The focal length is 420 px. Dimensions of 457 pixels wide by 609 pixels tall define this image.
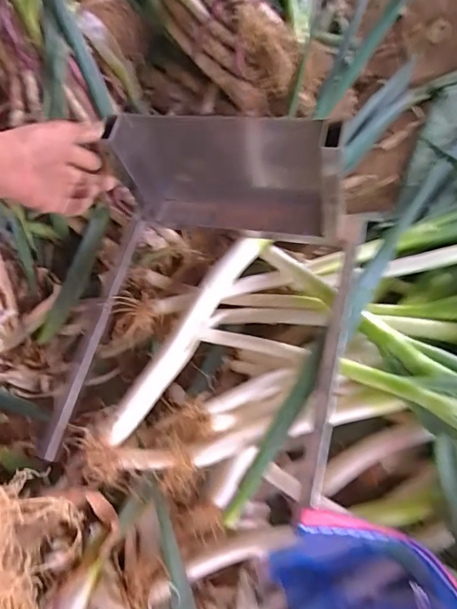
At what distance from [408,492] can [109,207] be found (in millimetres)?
598

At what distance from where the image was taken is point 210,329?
1.958ft

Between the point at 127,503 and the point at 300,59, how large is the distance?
0.674 meters

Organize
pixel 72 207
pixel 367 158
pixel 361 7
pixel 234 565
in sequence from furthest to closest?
1. pixel 367 158
2. pixel 361 7
3. pixel 234 565
4. pixel 72 207

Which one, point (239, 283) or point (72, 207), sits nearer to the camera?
point (72, 207)

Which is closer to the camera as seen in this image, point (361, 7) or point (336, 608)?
point (336, 608)

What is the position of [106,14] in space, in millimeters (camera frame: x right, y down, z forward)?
(-225, -535, 771)

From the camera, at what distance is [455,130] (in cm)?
72.4

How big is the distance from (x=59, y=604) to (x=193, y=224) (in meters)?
0.517

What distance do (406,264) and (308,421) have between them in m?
0.263

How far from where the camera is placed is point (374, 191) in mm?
730

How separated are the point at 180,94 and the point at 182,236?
0.983 ft

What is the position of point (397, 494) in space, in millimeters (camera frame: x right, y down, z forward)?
(214, 240, 540)

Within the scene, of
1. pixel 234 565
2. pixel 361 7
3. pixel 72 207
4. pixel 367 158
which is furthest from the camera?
pixel 367 158

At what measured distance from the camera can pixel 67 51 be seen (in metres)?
0.707

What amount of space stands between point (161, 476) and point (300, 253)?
1.231 feet

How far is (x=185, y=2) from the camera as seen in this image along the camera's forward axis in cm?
73.3

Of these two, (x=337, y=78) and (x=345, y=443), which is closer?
(x=345, y=443)

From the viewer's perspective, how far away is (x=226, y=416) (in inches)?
21.39

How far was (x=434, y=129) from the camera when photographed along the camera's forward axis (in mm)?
731

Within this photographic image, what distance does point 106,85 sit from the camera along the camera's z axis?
2.458ft

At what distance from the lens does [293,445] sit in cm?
59.7

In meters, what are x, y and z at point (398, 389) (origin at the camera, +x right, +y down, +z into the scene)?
(0.198, 0.098, 0.493)
